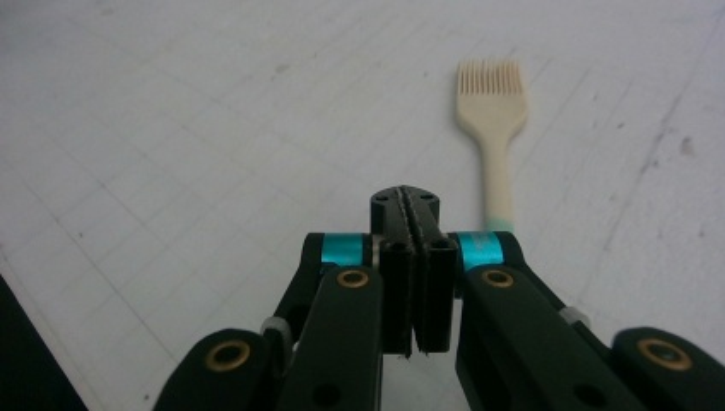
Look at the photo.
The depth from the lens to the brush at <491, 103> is 178 millimeters.
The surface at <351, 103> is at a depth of 191 millimeters.
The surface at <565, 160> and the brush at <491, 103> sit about 45 millimeters from each other.
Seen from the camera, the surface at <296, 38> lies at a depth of 235 millimeters.
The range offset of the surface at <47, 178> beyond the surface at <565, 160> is 32 millimeters.
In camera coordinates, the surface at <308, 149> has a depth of 176 millimeters.
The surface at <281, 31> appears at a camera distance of 242 millimeters.
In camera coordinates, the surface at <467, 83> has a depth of 189 millimeters.
